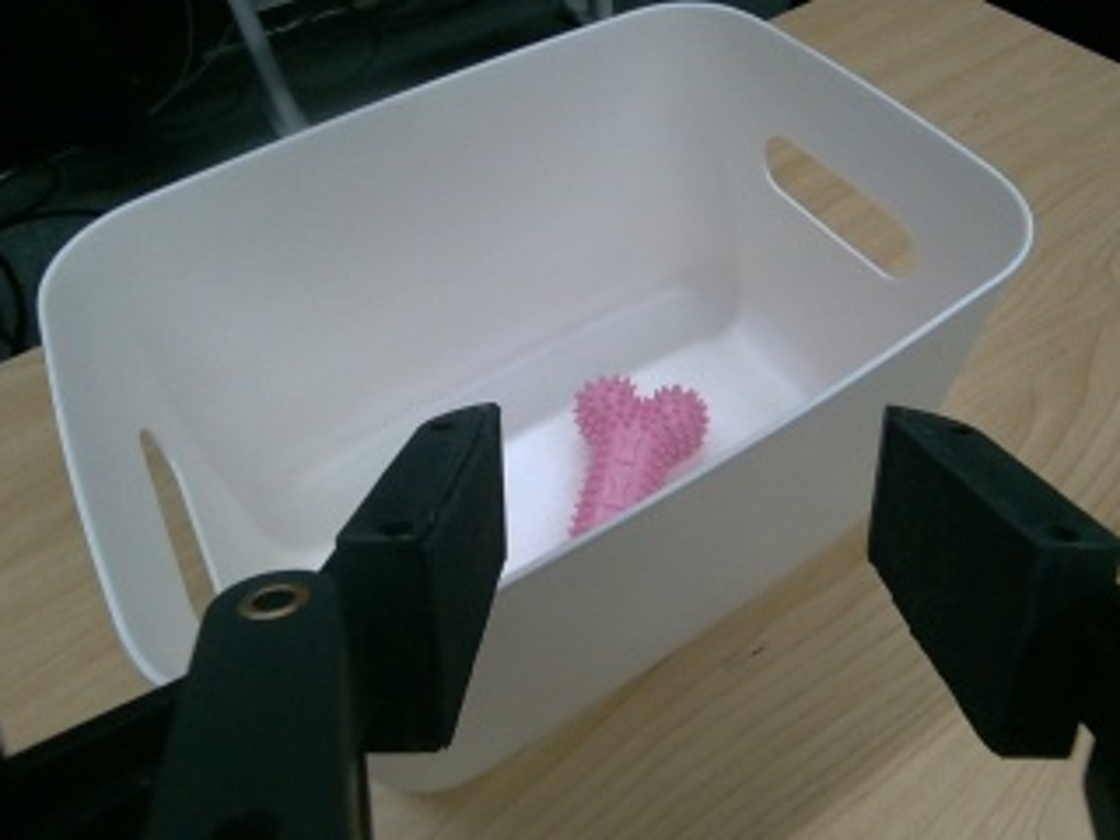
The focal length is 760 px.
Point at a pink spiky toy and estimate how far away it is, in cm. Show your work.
Position in the image: (635, 442)
Endpoints: (584, 454), (689, 457)
Size in pixels = √((689 − 584)² + (457 − 454)²) = 105 px
True size ≈ 4.5 cm
Depth = focal length × true size / size in pixels = 760 × 4.5 / 105 = 32.6 cm
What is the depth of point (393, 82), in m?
1.707
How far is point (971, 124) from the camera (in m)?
0.480
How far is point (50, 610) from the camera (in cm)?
32.0
